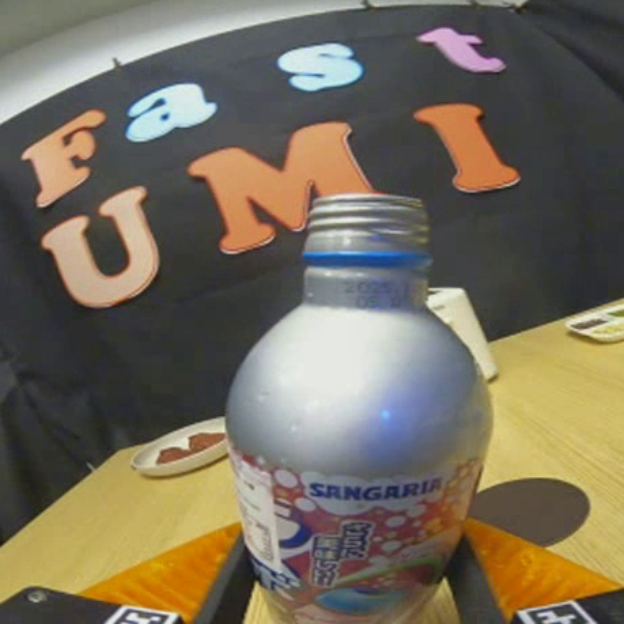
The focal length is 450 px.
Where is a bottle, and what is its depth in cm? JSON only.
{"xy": [358, 394], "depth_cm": 8.1}
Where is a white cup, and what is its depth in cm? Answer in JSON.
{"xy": [449, 302], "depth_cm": 52.2}
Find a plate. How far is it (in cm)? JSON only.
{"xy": [158, 469], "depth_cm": 55.7}
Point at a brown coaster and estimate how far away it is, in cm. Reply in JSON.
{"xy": [533, 506], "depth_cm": 24.4}
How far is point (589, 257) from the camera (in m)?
0.71
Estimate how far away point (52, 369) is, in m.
0.80
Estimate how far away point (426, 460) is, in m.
0.08
